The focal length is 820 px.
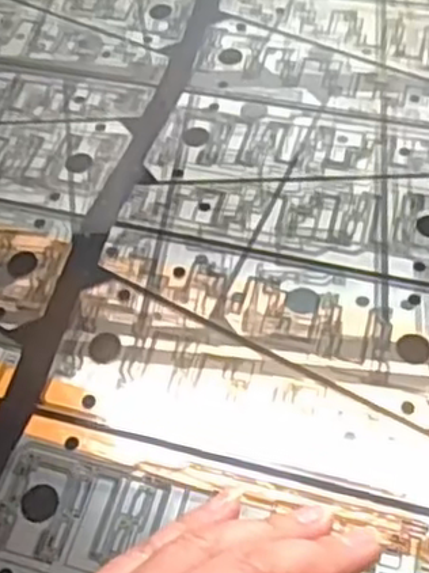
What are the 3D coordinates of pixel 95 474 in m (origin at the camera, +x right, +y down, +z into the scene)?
(-0.043, 0.067, 0.297)

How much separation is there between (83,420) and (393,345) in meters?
0.123

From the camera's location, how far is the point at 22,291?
1.143 feet

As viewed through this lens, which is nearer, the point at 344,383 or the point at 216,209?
the point at 344,383

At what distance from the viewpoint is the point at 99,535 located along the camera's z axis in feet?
0.928

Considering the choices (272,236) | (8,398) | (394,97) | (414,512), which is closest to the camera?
(414,512)

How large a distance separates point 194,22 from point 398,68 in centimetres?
11.8

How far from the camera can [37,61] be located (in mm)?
447

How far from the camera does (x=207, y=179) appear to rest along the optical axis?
387mm

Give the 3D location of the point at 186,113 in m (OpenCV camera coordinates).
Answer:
(-0.015, -0.089, 0.417)

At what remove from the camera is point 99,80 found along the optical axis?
17.11 inches

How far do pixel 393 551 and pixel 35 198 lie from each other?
21.9cm

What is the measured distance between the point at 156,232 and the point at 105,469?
11.4 cm

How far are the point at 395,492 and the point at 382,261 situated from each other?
4.14 inches

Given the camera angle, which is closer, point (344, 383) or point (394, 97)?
point (344, 383)

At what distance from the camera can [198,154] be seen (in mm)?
398

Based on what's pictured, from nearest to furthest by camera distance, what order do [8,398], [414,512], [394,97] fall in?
1. [414,512]
2. [8,398]
3. [394,97]

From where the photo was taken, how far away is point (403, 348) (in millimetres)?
327

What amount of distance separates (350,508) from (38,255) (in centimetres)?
16.9

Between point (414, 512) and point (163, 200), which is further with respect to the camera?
point (163, 200)

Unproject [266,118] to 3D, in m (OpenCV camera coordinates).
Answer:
(0.026, -0.085, 0.413)

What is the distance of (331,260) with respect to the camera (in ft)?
1.165

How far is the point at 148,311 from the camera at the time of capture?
0.340 meters
